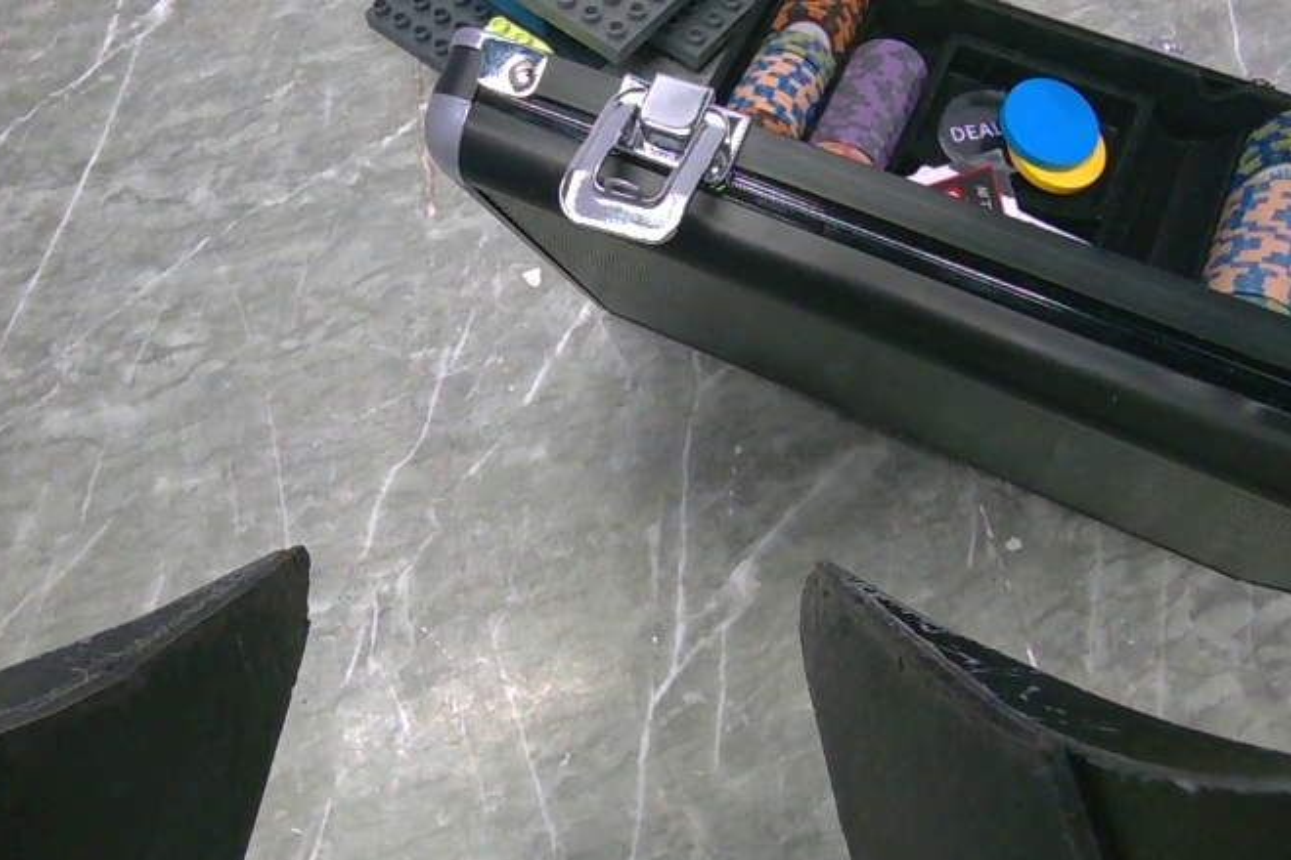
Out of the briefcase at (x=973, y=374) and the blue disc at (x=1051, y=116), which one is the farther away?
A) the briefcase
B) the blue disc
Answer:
B) the blue disc
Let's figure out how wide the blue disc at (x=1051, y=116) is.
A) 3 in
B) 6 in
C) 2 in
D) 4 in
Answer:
C) 2 in
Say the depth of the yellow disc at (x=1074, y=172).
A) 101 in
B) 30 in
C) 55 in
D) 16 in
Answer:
D) 16 in
